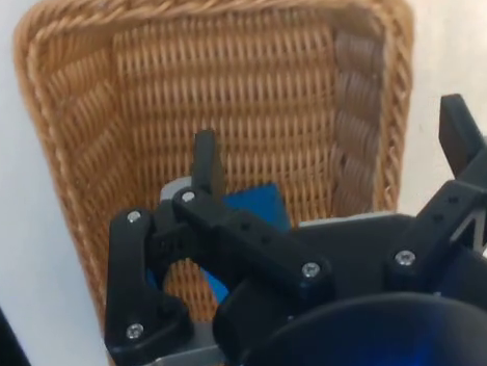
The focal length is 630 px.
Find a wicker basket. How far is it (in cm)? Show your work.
Location: (288, 61)
Edge pixels: (51, 167), (411, 45)
Size in pixels = √((411 − 51)² + (167 − 45)²) = 380 px
Real size ≈ 19.6 cm
Depth = focal length × real size / size in pixels = 630 × 19.6 / 380 = 32.5 cm
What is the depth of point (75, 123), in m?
0.345
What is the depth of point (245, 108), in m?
0.370
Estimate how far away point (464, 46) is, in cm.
35.3
